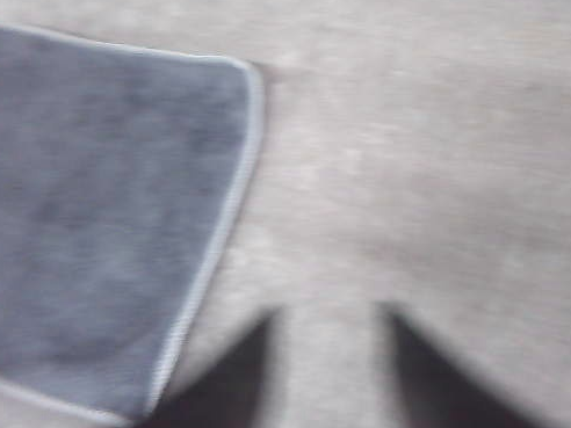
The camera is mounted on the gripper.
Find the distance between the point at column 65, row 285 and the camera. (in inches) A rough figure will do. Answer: 13 inches
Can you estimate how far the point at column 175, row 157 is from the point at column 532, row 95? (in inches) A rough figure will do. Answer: 8 inches
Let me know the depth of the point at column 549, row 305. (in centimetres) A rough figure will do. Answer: 25 centimetres
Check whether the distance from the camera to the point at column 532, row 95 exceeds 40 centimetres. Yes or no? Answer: No
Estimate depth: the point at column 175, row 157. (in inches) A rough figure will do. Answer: 13 inches
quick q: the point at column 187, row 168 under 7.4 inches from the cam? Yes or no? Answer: No
